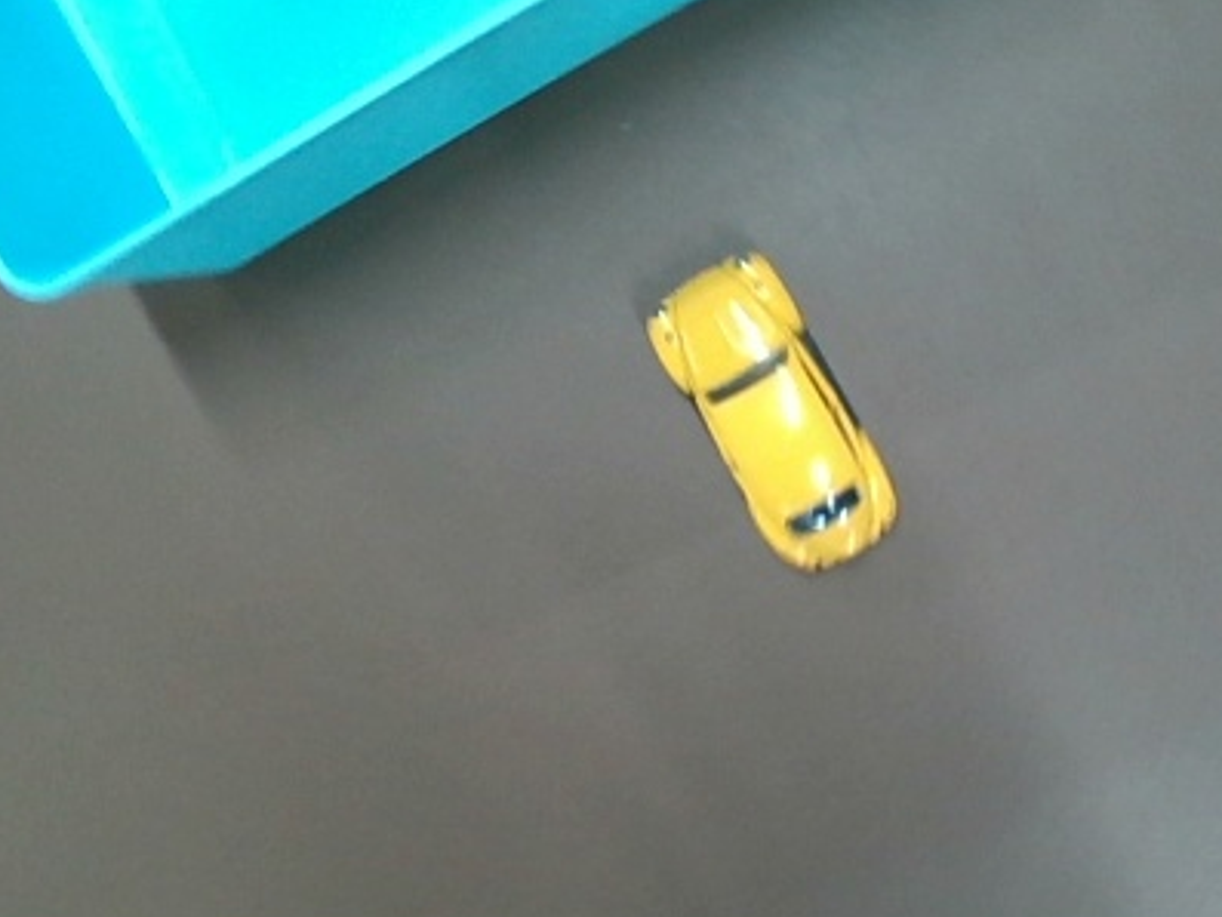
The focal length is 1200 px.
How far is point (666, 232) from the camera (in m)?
0.40
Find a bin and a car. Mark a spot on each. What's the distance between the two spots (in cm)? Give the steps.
Bin: at (29, 106), depth ≈ 36.4 cm
Car: at (780, 407), depth ≈ 38.0 cm
Difference across the image ≈ 24.9 cm
Depth difference = 38.0 − 36.4 = 1.6 cm
Straight-line distance = √(difference across the image² + depth difference²) = √(24.9² + 1.6²) = 25.0 cm
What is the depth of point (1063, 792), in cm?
43.0
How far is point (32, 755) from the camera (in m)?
0.47
